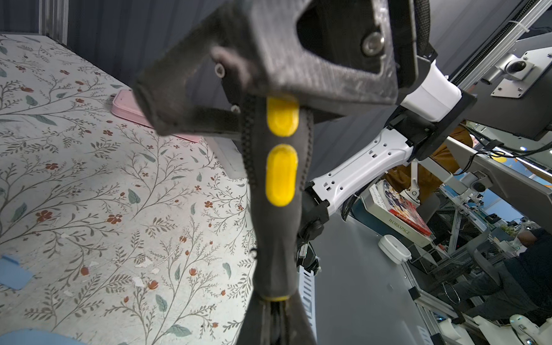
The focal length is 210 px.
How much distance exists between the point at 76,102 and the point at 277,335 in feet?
1.908

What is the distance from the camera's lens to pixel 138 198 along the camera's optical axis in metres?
0.351

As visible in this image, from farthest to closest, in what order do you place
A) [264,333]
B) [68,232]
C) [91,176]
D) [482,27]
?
[482,27]
[91,176]
[68,232]
[264,333]

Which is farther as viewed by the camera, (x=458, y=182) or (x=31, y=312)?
(x=458, y=182)

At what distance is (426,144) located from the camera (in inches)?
14.69

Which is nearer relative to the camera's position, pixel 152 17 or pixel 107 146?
pixel 107 146

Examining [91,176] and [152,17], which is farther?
[152,17]

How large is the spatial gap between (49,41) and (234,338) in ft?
2.532

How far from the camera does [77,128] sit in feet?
1.253

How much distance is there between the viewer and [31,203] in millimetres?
262

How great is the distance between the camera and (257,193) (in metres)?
0.065

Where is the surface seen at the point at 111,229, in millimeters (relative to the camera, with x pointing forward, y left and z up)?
(294, 237, -77)

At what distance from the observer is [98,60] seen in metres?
0.601

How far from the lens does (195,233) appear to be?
364 mm

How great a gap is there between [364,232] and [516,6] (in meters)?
0.643

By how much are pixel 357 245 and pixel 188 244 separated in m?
0.502

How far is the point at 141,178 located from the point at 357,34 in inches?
16.61

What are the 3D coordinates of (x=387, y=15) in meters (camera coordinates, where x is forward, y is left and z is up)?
(0.072, -0.038, 0.050)

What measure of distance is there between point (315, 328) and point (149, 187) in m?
0.379

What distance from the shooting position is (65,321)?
209mm

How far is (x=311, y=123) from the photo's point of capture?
6.3cm

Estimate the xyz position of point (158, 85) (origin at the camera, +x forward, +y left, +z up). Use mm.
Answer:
(57, 33, 23)

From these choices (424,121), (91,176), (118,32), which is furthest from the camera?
(118,32)
